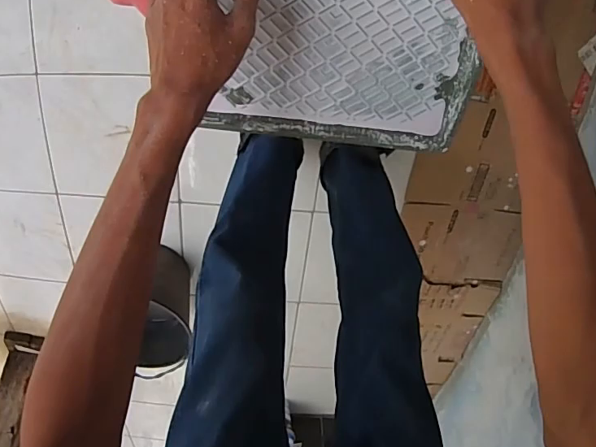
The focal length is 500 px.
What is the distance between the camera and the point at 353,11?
427 millimetres

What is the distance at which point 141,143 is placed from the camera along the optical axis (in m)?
0.33

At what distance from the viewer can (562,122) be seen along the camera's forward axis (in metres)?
0.27

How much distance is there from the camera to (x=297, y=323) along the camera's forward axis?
1.37m

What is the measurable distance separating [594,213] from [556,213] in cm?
2.8

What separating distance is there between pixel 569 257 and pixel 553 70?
0.386ft

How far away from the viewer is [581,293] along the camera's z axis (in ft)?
0.87

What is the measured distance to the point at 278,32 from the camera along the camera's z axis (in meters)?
0.44

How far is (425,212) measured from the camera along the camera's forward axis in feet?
3.72

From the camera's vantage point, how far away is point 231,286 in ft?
1.87

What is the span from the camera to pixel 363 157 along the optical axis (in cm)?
86.8

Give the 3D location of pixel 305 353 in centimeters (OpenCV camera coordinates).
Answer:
(2.2, 38.0, 143.7)

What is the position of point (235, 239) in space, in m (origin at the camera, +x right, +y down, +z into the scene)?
(-0.078, 0.020, 0.615)

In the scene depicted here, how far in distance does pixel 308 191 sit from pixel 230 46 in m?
0.79

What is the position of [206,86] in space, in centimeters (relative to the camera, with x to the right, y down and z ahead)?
(-6.5, -9.7, 34.3)
